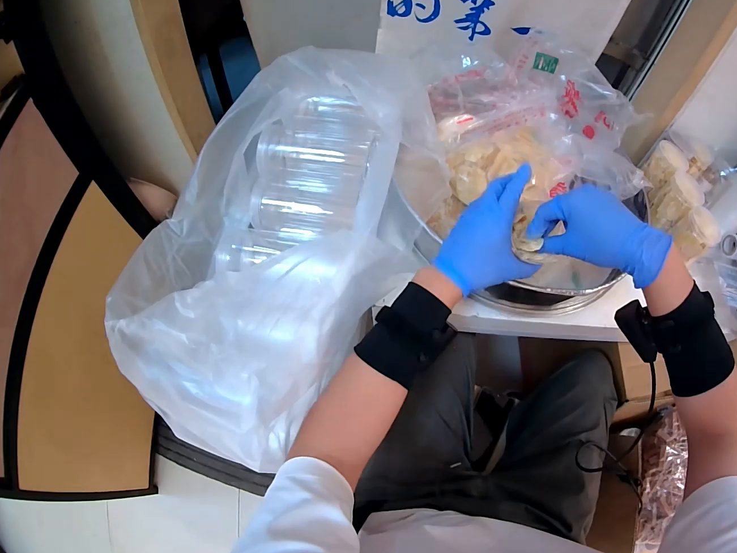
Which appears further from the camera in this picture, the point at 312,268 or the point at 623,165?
the point at 623,165

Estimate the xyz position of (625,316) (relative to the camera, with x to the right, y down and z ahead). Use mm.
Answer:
(267, 43, 291)

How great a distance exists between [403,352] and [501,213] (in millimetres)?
177

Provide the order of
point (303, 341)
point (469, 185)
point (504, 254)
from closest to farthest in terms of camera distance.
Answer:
point (303, 341)
point (504, 254)
point (469, 185)

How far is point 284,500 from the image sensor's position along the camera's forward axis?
0.778 ft

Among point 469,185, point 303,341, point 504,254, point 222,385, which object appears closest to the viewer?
point 222,385

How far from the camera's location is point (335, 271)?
1.037ft

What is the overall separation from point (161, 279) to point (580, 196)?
480 mm

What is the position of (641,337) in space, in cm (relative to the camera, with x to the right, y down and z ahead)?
(28.2, 6.6, 27.8)

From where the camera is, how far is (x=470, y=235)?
35.1cm

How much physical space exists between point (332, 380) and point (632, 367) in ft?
1.763

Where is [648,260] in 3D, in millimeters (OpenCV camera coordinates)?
(237, -15, 227)

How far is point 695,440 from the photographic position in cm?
20.1

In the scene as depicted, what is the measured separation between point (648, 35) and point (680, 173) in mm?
397

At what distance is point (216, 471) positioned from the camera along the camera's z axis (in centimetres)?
82.9

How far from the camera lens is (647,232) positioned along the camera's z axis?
0.237m

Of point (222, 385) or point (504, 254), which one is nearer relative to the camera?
point (222, 385)

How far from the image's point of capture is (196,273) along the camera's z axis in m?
0.417

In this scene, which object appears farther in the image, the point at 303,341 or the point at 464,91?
the point at 464,91

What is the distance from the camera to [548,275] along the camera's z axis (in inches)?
19.00

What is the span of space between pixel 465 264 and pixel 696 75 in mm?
606

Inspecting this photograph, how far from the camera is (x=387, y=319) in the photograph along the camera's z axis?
1.180ft

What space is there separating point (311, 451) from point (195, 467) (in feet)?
2.698
